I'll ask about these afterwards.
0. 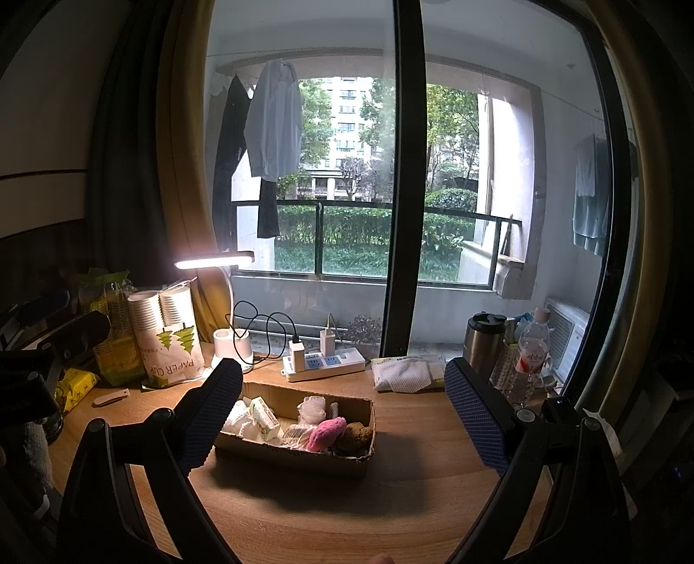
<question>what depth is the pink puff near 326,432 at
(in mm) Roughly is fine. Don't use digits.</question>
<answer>three hundred twenty-four millimetres</answer>
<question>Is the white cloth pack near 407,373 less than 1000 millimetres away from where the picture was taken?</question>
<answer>yep</answer>
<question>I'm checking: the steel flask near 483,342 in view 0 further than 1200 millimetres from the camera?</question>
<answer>nope</answer>
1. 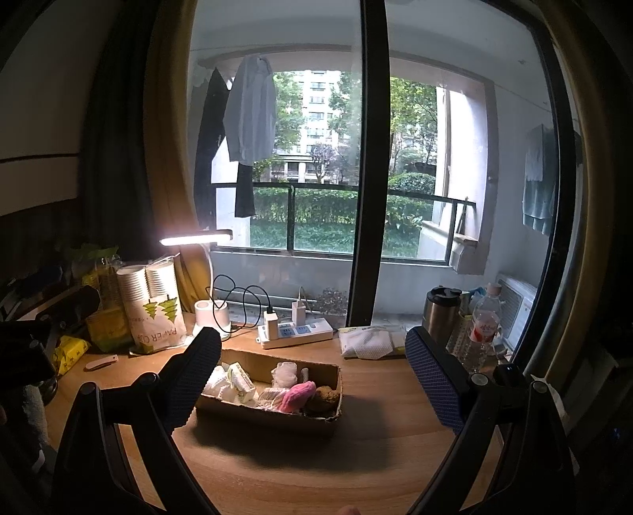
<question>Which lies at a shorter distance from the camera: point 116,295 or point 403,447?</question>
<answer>point 403,447</answer>
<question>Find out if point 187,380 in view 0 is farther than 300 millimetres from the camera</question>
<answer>yep</answer>
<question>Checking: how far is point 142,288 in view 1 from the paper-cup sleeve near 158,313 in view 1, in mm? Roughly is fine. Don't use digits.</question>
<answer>sixty-eight millimetres</answer>
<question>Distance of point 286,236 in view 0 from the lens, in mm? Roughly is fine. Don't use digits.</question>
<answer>seven hundred thirty-four millimetres</answer>
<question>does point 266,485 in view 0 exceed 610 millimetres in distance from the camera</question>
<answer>nope</answer>
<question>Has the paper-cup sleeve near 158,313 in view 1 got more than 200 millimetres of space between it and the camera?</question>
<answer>yep</answer>
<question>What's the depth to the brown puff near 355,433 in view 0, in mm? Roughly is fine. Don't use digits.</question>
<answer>three hundred fifty-four millimetres</answer>
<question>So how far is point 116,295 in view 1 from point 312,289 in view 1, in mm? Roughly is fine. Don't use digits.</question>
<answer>five hundred eighty-six millimetres</answer>
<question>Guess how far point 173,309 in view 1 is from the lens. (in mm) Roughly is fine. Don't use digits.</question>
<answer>four hundred ninety-nine millimetres</answer>
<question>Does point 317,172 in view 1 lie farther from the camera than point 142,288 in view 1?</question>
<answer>yep</answer>
